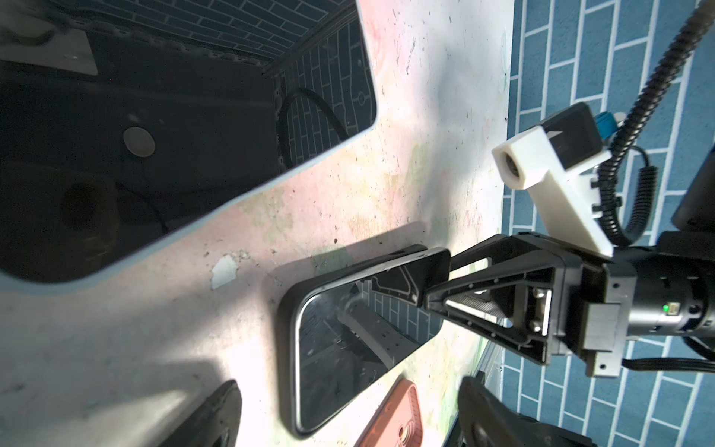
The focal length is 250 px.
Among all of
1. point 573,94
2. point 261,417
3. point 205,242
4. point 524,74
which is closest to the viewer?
point 205,242

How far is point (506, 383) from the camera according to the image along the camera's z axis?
2.157 ft

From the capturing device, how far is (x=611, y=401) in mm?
520

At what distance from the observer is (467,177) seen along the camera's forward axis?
1.018 feet

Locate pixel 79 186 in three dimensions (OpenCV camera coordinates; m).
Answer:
(-0.064, -0.013, 0.060)

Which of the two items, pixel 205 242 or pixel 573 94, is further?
pixel 573 94

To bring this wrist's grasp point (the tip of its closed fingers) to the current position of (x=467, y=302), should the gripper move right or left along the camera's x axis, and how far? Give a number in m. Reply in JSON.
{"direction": "right", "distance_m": 0.083}

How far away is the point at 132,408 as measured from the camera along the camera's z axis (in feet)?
0.26

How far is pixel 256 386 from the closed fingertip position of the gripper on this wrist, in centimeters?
4.3

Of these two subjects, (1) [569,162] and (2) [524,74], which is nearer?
(1) [569,162]

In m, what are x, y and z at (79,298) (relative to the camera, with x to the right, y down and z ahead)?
(-0.072, 0.013, 0.067)

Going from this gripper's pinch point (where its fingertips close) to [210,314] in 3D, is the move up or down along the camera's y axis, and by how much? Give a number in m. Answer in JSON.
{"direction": "up", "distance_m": 0.027}

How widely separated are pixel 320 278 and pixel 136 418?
3.19 inches

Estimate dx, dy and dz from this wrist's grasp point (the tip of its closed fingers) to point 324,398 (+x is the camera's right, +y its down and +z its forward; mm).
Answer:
(-11, 25, 39)

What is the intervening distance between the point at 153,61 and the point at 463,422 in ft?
0.46

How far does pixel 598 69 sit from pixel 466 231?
0.38 metres

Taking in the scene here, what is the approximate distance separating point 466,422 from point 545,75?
2.002 feet

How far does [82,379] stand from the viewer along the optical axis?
0.226ft

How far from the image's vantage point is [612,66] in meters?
0.41

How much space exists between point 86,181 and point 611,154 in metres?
0.24

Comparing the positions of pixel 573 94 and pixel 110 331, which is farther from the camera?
pixel 573 94

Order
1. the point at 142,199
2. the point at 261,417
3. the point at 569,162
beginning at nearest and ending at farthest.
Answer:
the point at 142,199 → the point at 261,417 → the point at 569,162

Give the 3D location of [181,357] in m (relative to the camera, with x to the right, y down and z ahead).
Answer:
(-0.058, 0.037, 0.087)

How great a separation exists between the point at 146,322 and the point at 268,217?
2.07 inches

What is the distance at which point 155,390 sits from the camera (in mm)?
82

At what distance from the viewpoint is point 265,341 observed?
0.11m

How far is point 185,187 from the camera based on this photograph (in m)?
0.07
